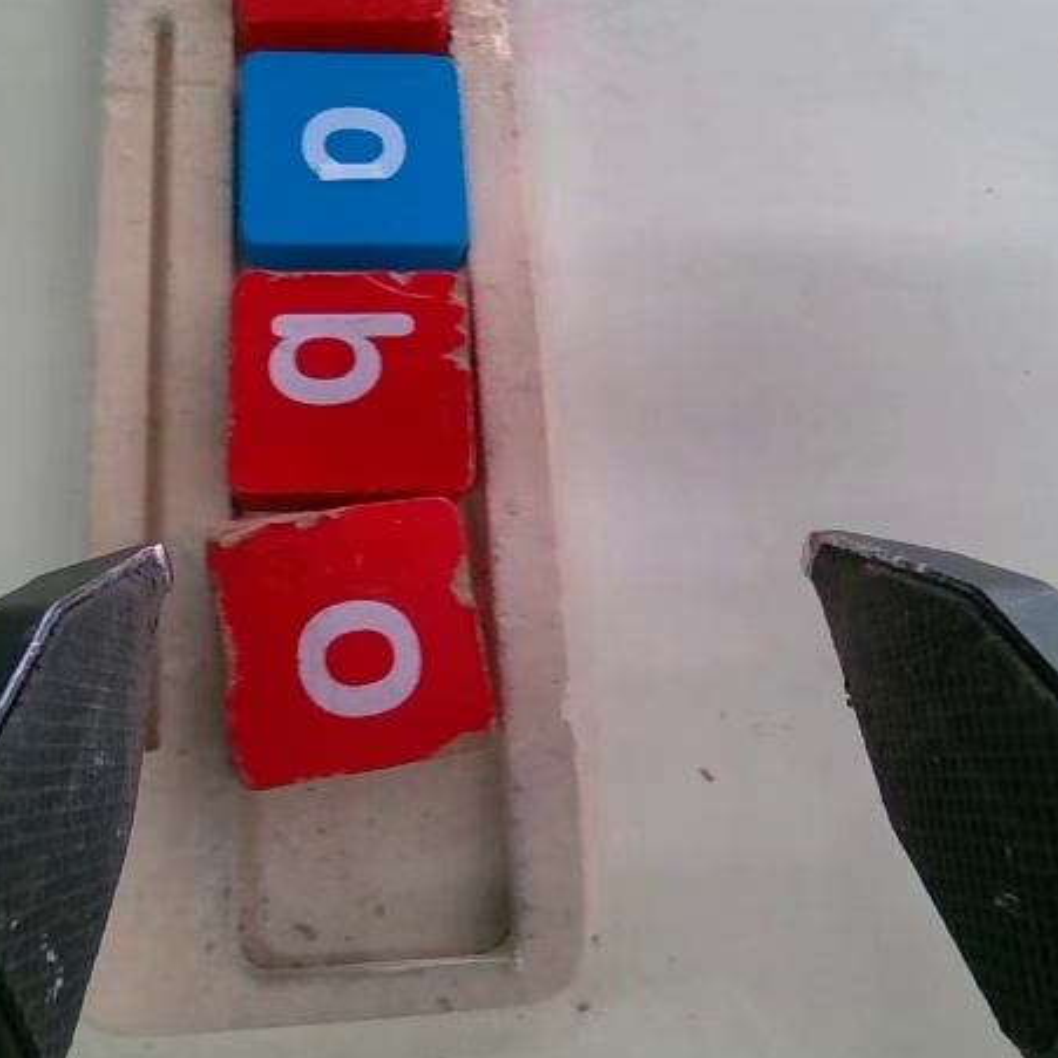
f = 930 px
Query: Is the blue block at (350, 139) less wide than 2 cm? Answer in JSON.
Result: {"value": false}
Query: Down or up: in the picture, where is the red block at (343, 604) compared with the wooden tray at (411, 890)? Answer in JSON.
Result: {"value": "up"}
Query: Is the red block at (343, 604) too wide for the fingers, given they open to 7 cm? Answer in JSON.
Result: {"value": false}
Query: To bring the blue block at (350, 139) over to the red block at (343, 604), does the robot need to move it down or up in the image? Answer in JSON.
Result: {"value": "down"}
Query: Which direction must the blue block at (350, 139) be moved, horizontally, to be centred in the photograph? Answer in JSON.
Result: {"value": "right"}
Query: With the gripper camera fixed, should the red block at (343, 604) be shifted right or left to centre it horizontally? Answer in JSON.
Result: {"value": "right"}
